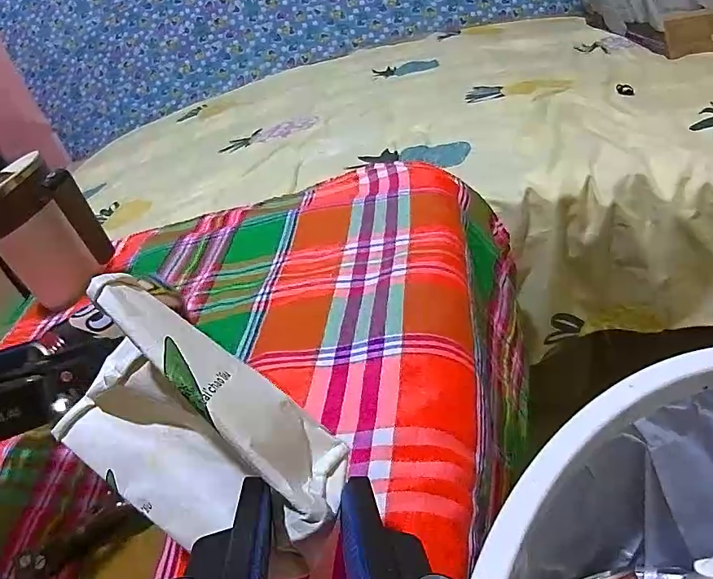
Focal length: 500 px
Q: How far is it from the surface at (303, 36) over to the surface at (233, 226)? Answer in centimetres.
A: Somewhere around 107.6 centimeters.
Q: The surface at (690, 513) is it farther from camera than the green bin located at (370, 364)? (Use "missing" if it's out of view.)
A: missing
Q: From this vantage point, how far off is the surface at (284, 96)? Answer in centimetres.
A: The depth is 112.9 centimeters.
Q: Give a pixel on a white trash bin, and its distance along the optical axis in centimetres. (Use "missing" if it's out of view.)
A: (571, 465), 16.3 centimeters
